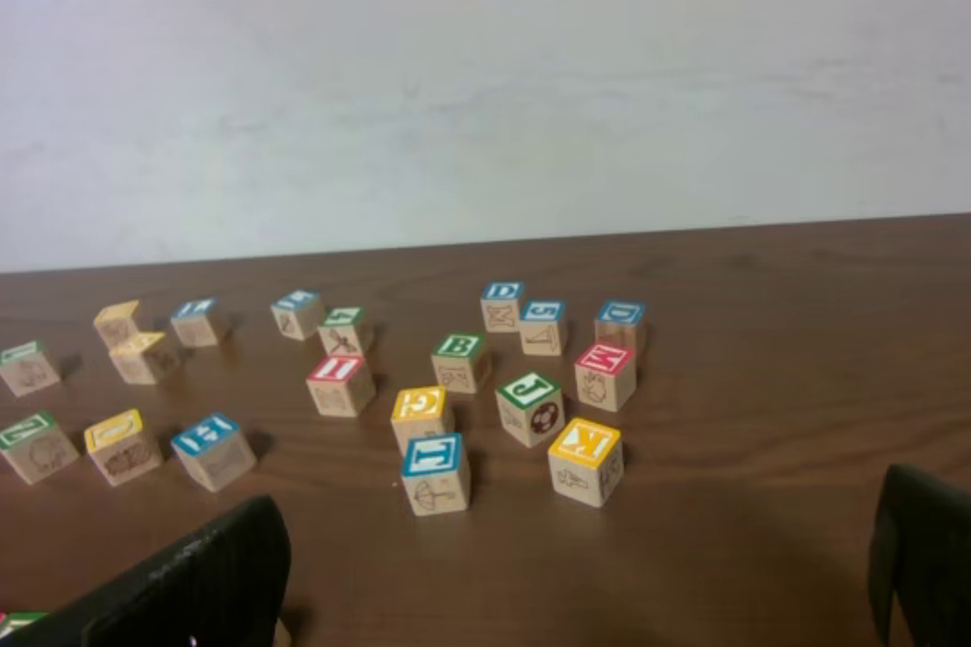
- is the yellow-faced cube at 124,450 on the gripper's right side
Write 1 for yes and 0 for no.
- 0
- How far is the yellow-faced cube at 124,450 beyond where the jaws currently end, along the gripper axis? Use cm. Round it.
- 22 cm
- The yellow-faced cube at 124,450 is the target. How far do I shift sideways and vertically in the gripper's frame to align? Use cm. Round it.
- 27 cm to the left and 15 cm down
